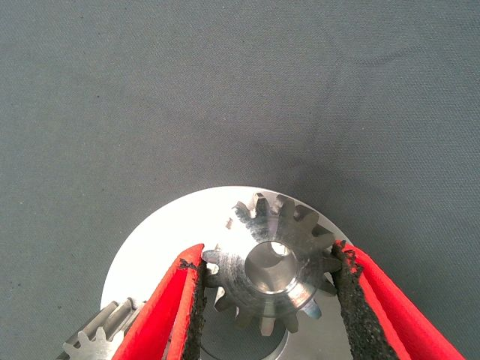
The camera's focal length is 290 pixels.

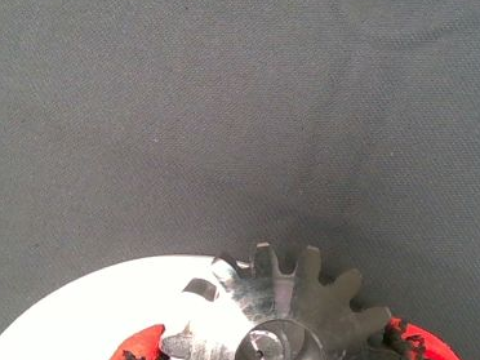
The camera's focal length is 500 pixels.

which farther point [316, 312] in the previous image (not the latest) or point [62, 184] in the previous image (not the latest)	point [62, 184] in the previous image (not the latest)
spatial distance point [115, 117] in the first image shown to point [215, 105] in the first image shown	5.1 centimetres
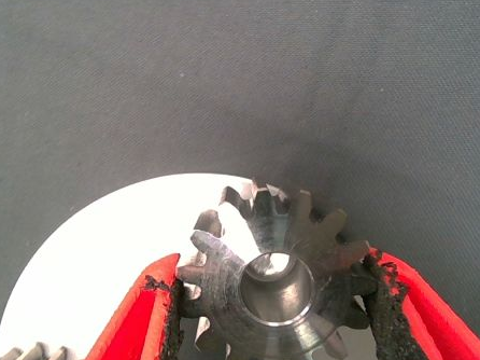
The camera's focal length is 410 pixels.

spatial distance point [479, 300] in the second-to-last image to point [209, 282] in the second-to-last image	9.6 centimetres
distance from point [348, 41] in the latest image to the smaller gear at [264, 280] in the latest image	9.4 centimetres
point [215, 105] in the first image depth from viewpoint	14.3 centimetres
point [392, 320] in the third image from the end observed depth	6.6 centimetres
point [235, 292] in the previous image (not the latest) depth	8.4 centimetres
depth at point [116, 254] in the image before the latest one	14.0 centimetres
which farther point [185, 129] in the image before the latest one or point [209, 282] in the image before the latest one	point [185, 129] in the image before the latest one
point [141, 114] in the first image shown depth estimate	14.3 centimetres
